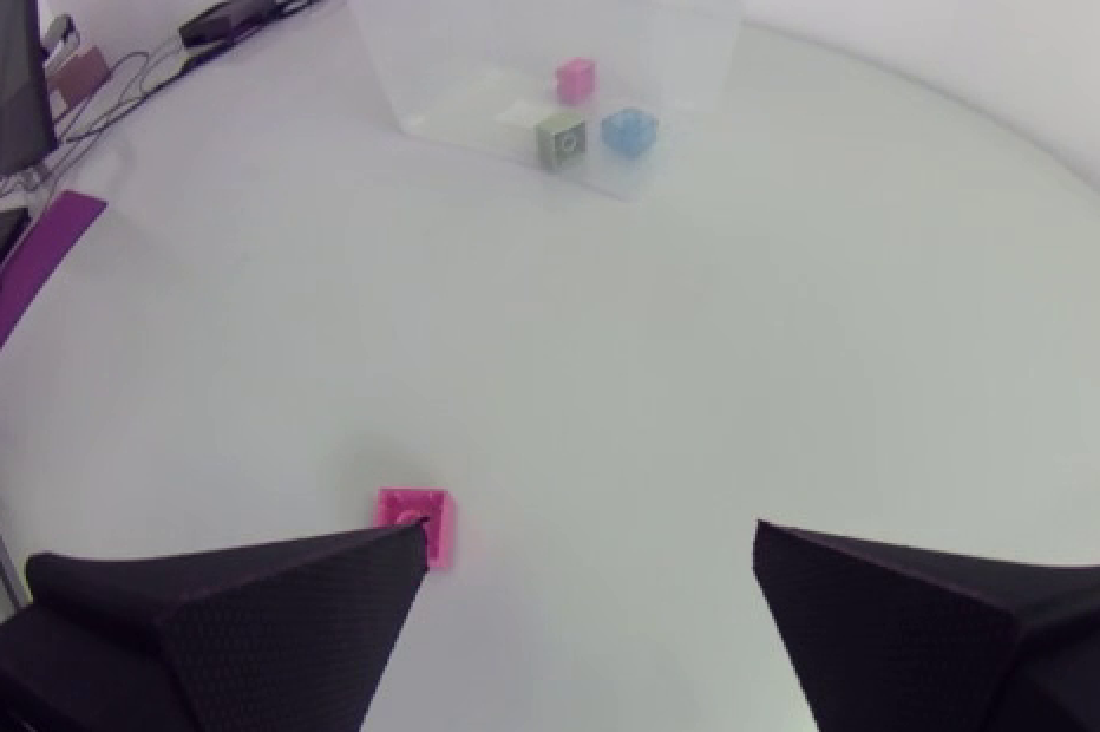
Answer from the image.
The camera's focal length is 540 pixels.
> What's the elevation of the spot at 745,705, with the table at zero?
approximately 0 mm
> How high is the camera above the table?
approximately 230 mm
